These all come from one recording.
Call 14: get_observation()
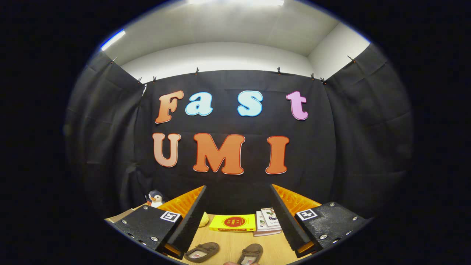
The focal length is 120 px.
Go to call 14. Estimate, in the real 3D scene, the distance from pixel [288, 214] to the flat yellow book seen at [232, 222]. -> 0.688 m
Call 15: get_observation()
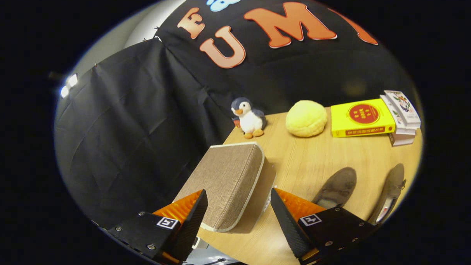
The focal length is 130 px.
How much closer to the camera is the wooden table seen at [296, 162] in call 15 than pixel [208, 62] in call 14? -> 0.867 m
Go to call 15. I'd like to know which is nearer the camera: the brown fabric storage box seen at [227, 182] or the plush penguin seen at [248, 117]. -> the brown fabric storage box
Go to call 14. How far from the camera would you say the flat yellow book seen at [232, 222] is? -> 0.536 m
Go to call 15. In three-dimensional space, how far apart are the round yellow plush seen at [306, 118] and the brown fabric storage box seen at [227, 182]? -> 0.361 m
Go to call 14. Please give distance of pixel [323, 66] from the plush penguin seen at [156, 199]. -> 2.581 m
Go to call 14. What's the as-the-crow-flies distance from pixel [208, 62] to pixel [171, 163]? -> 1.429 m
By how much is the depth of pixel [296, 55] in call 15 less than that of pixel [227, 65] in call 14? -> 0.806 m
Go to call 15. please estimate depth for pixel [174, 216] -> 0.071 m
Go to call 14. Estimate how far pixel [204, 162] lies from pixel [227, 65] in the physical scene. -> 1.323 m
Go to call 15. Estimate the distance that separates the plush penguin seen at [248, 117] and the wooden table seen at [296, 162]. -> 0.338 m
